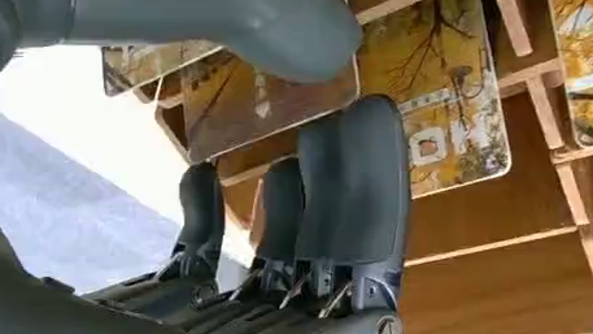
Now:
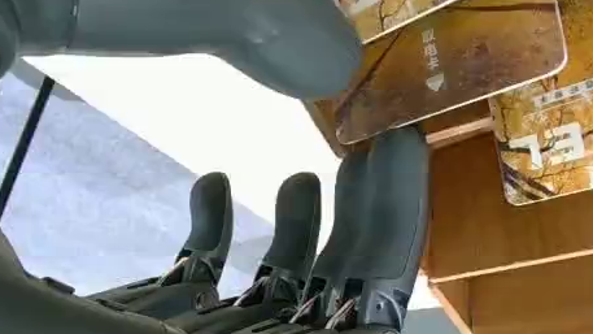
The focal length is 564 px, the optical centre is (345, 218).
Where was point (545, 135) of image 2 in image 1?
hidden
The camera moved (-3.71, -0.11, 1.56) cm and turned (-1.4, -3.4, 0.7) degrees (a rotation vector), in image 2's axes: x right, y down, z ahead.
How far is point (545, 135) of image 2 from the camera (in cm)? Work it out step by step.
Same point in image 1: hidden, so can't triangulate
Depth by eye ≈ 13.0 cm
